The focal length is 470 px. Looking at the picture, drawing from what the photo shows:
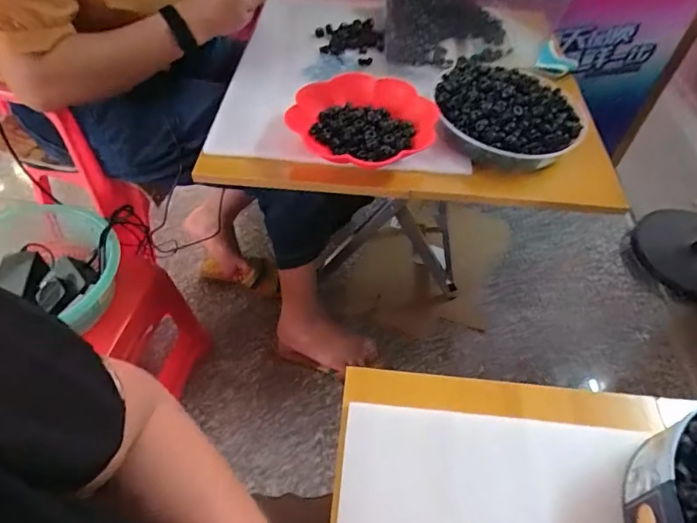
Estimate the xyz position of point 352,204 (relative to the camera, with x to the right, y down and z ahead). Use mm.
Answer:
(8, -106, 870)

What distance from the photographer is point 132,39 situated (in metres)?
0.73

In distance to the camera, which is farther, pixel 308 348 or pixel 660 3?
pixel 660 3

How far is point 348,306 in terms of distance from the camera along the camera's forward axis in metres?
1.07

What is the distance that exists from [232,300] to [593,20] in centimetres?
115.2

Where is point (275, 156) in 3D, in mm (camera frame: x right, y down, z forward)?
(-104, -150, 671)

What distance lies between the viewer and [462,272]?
3.830 feet

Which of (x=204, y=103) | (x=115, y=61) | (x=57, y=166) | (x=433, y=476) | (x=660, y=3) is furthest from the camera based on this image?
(x=660, y=3)

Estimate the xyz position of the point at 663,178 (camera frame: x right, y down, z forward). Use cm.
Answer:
(105.1, -27.6, 156.5)

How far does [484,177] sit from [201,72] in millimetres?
495

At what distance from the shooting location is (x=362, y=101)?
736 millimetres

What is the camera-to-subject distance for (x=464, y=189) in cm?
66.4

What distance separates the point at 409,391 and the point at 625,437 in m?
0.19

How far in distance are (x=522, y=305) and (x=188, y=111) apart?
869 mm

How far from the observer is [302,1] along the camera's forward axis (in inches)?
41.58

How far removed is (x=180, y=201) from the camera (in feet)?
4.18

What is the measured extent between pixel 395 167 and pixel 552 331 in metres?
0.71

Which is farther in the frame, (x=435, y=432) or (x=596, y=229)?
(x=596, y=229)

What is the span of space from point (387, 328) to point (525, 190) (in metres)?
0.52

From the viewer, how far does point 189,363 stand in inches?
37.86

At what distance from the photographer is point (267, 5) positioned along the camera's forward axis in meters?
1.01

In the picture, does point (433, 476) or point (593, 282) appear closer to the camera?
point (433, 476)

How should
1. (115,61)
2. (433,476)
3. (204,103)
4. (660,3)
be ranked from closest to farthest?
(433,476) < (115,61) < (204,103) < (660,3)
